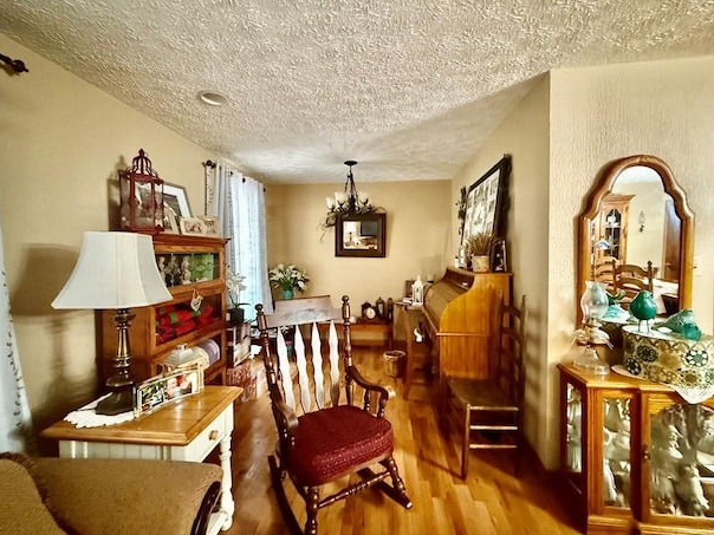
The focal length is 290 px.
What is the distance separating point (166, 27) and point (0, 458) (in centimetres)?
167

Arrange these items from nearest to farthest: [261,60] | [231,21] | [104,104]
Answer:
[231,21] < [261,60] < [104,104]

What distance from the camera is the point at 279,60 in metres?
1.44

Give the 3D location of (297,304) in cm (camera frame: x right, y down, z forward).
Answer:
(-39, 23, 185)

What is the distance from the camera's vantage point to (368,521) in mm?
1475

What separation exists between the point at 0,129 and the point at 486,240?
2.90m

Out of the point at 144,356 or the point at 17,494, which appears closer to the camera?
the point at 17,494

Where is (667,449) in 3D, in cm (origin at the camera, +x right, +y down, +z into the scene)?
(153, 90, 145)

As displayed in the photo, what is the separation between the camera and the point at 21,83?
4.34ft

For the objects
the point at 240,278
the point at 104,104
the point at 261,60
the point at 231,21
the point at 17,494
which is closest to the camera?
the point at 17,494

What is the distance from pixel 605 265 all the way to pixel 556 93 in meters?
1.01

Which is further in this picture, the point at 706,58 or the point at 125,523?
the point at 706,58

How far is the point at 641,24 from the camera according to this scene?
1.25 m

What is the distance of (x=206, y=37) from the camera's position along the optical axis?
1277 mm

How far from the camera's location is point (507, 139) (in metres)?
2.16

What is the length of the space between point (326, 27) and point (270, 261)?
346cm

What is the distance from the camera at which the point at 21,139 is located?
1.32 metres

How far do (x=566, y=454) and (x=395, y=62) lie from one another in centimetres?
229

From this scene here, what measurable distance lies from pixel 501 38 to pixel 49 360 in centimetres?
273

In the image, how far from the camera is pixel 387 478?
1784 millimetres

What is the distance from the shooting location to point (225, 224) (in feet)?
9.58

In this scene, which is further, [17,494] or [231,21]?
[231,21]

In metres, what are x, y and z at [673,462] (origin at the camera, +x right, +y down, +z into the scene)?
(1.55, 0.96, 1.45)
